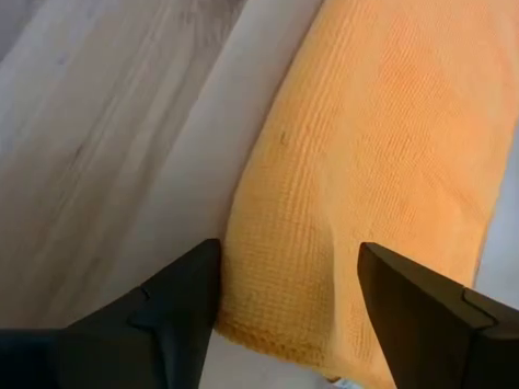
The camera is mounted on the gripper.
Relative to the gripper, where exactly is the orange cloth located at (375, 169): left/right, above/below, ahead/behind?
3.4 centimeters to the right, 1.7 centimeters up, 3.9 centimeters forward
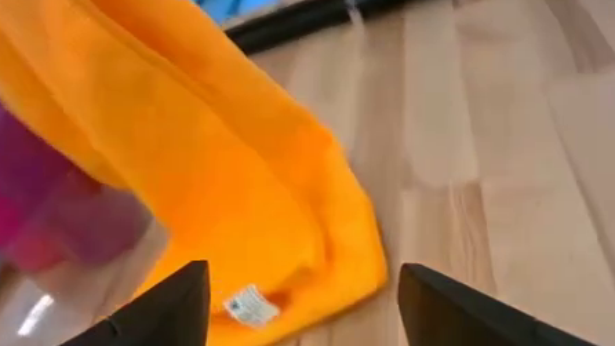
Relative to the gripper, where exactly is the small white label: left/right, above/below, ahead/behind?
2.1 centimeters to the left, 7.3 centimeters down, 10.0 centimeters forward
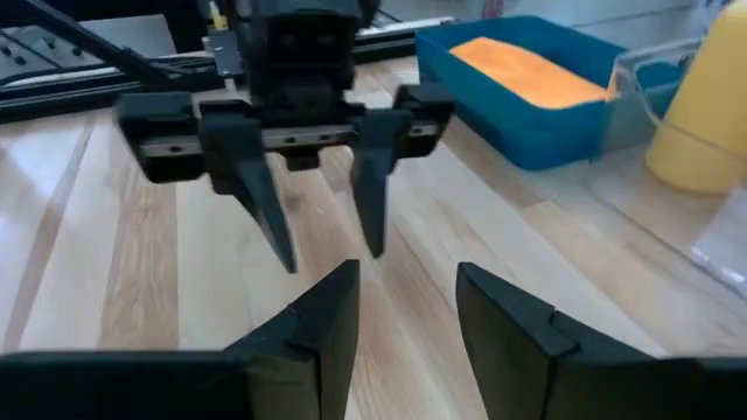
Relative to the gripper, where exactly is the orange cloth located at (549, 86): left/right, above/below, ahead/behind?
18.9 centimeters to the right, 3.7 centimeters up, 35.7 centimeters forward
